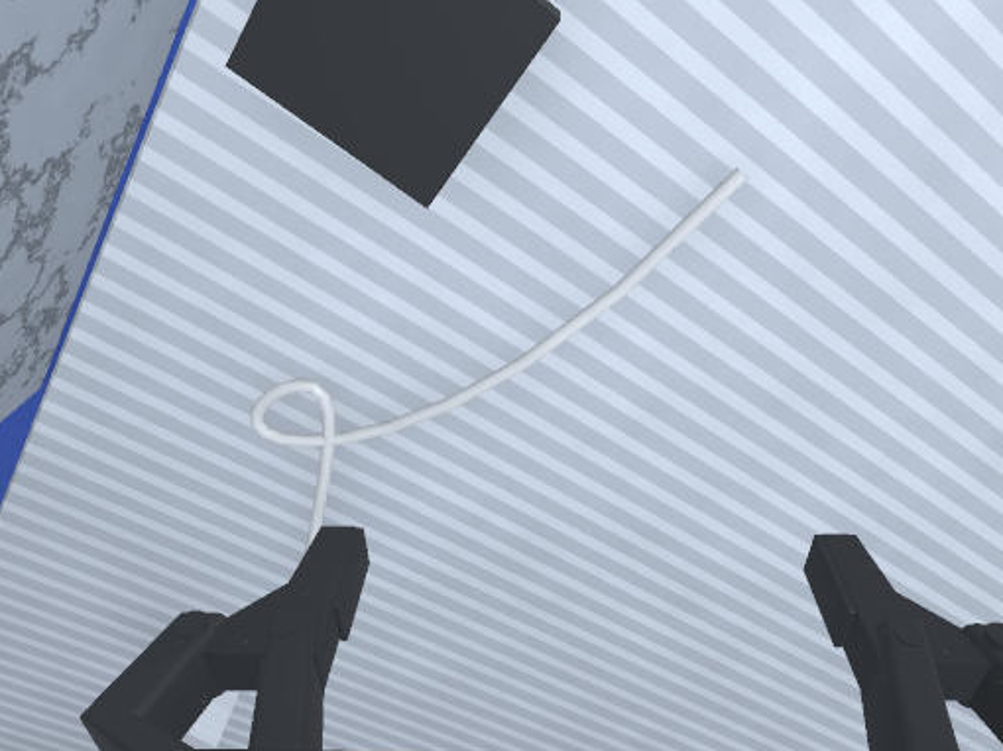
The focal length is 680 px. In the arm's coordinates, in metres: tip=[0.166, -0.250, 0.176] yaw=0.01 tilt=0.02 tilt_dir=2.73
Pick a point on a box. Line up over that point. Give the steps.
Box: pixel (390, 24)
Where the gripper would land: (572, 222)
Offset right in the picture ≈ -0.062 m
Offset up in the picture ≈ 0.078 m
Picture right, in the arm's axes = (cos(yaw), sin(yaw)) = (cos(0.01), sin(0.01)) = (1.000, 0.010)
Picture up, in the arm's axes = (-sin(yaw), cos(yaw)) = (-0.010, 1.000)
Move = offset right × picture right + offset up × picture up = -0.062 × (1.000, 0.010) + 0.078 × (-0.010, 1.000) = (-0.063, 0.077) m
Goal = tip + move = (0.166, -0.250) + (-0.063, 0.077) = (0.103, -0.173) m
Distance to move = √((-0.063)² + 0.077²) = 0.099 m
Lined up already (within 0.02 m)? 0.099 ≥ 0.02, so no
